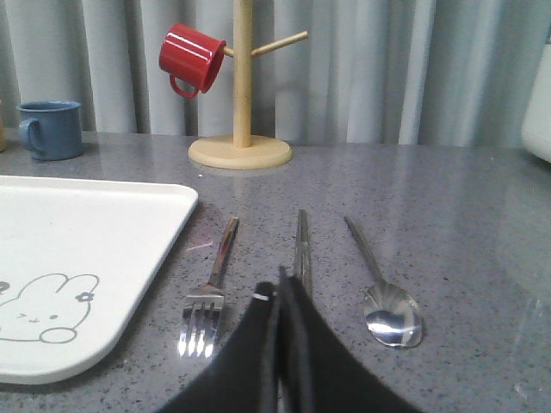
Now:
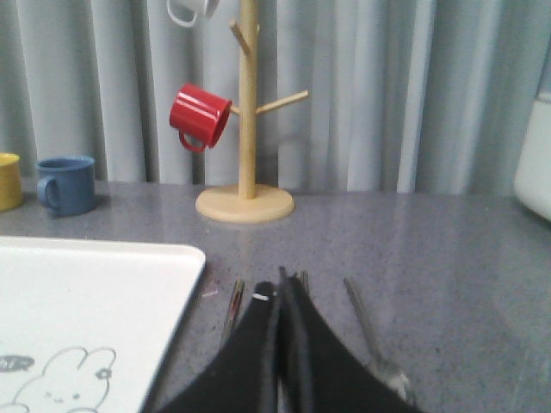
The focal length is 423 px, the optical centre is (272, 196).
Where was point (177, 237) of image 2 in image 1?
[168, 180]
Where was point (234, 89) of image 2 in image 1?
[228, 34]
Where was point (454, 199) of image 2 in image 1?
[458, 150]
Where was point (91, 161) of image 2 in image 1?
[77, 105]
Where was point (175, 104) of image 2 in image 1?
[164, 44]
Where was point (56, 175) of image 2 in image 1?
[39, 118]
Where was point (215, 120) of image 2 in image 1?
[208, 61]
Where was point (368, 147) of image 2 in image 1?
[370, 97]
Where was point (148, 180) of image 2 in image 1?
[139, 132]
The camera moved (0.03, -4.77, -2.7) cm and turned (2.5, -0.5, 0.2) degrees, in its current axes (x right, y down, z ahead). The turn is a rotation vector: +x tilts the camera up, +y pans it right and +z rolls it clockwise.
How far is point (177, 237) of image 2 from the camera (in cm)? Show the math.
Same point in image 1: (168, 180)
Lens distortion: small
With the camera's turn undone = (168, 180) rotated by (-2.5, 0.5, -0.2) degrees = (172, 199)
Parallax in y = 199 - 237 = -38 px
Pixels from centre = 199 - 196 = 3 px
Depth = (focal length * move down - pixels from centre * move ahead) / parallax = (423 * (-4.77) - 3 * (-2.7)) / (-38) = (-2017.71 - (-8.1)) / (-38) = -2009.61 / (-38) = 52.9 cm
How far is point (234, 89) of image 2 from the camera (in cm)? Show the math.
Same point in image 1: (228, 34)
Lens distortion: small
With the camera's turn undone = (228, 34) rotated by (-2.5, 0.5, -0.2) degrees = (232, 55)
Parallax in y = 55 - 89 = -34 px
Pixels from centre = 55 - 196 = -141 px
Depth = (focal length * move down - pixels from centre * move ahead) / parallax = (423 * (-4.77) - (-141) * (-2.7)) / (-34) = (-2017.71 - 380.7) / (-34) = -2398.41 / (-34) = 70.5 cm
